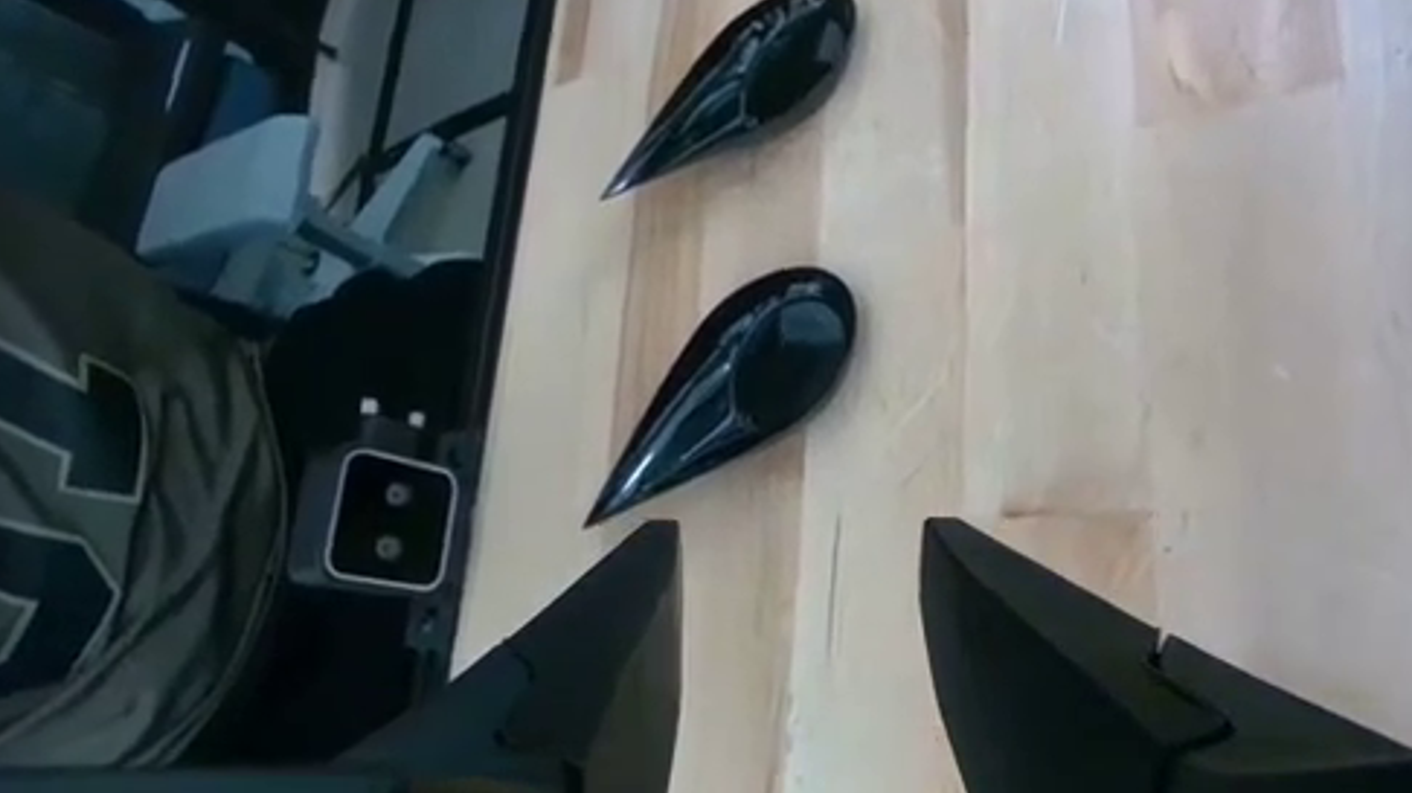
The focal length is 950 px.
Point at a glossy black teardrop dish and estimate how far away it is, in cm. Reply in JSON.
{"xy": [759, 367], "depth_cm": 26.2}
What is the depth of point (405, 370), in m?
0.704
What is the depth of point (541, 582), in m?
0.310
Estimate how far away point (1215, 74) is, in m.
0.219
